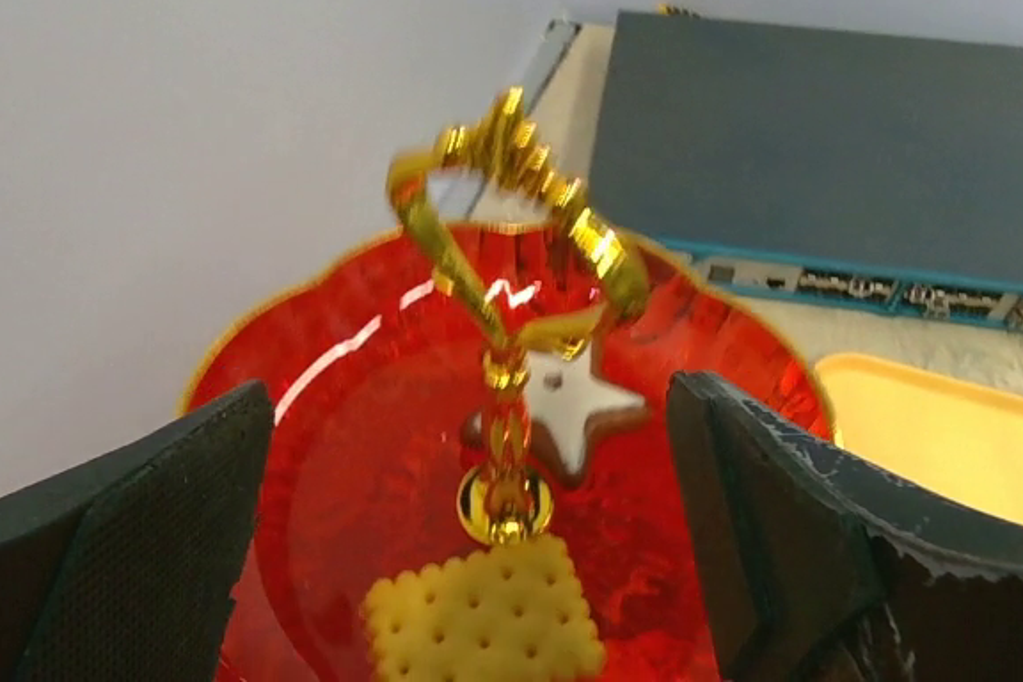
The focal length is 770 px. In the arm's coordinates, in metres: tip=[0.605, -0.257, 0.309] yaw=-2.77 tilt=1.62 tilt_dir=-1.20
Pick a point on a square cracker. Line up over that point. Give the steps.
Square cracker: pixel (482, 611)
Going straight down, the gripper lands at: (496, 507)
Offset right in the picture ≈ -0.003 m
Offset up in the picture ≈ -0.026 m
Picture right, in the arm's axes = (cos(yaw), sin(yaw)) = (cos(-2.77), sin(-2.77)) = (-0.932, -0.363)
Picture up, in the arm's axes = (-sin(yaw), cos(yaw)) = (0.363, -0.932)
Move = offset right × picture right + offset up × picture up = -0.003 × (-0.932, -0.363) + (-0.026) × (0.363, -0.932) = (-0.007, 0.025) m
Target = tip + move = (0.605, -0.257) + (-0.007, 0.025) = (0.598, -0.232) m
Length of the move = √((-0.007)² + 0.025²) = 0.026 m
Lined up to begin with (within 0.02 m)? 0.026 ≥ 0.02, so no
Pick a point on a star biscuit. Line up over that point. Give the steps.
Star biscuit: pixel (578, 407)
Going straight down, the gripper lands at: (496, 507)
Offset right in the picture ≈ 0.021 m
Offset up in the picture ≈ 0.025 m
Picture right, in the arm's axes = (cos(yaw), sin(yaw)) = (cos(-2.77), sin(-2.77)) = (-0.932, -0.363)
Picture up, in the arm's axes = (-sin(yaw), cos(yaw)) = (0.363, -0.932)
Move = offset right × picture right + offset up × picture up = 0.021 × (-0.932, -0.363) + 0.025 × (0.363, -0.932) = (-0.010, -0.031) m
Target = tip + move = (0.605, -0.257) + (-0.010, -0.031) = (0.595, -0.288) m
Length of the move = √((-0.010)² + (-0.031)²) = 0.033 m
Lined up to begin with (within 0.02 m)? 0.033 ≥ 0.02, so no
